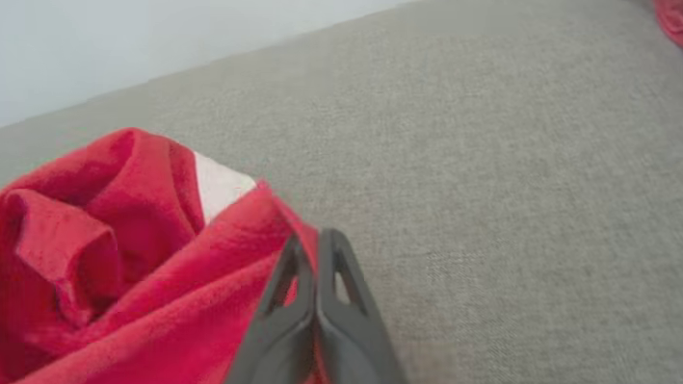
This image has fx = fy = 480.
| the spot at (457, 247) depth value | 18.4cm |
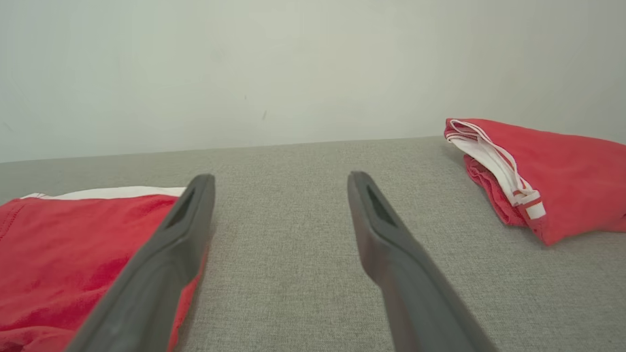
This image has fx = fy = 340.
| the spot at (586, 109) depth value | 60.1cm |
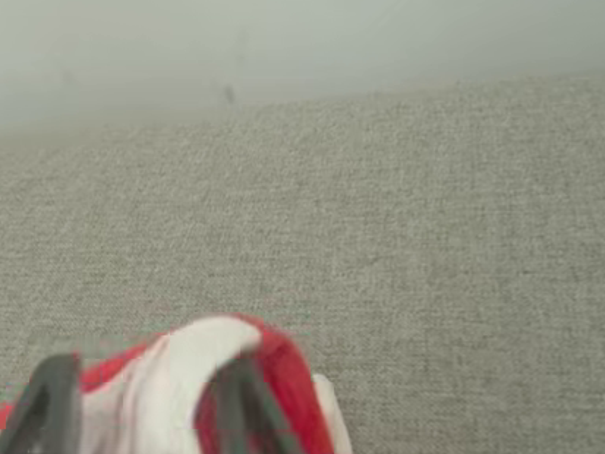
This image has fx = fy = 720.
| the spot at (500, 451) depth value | 12.9cm |
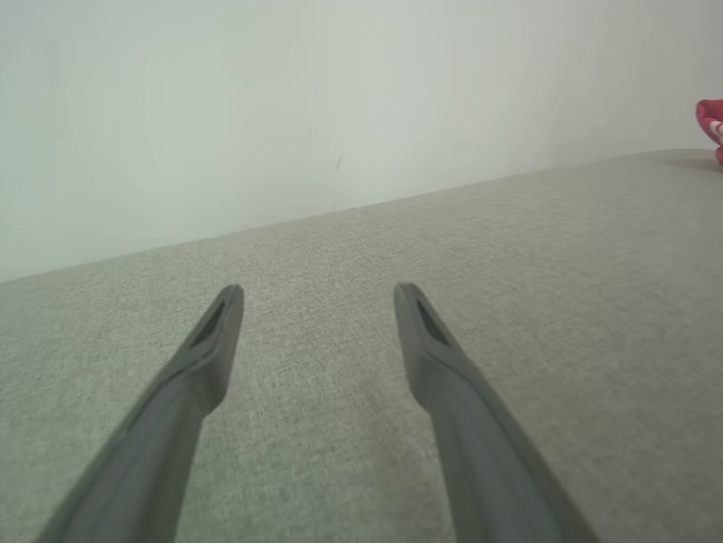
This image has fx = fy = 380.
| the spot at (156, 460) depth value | 5.9cm |
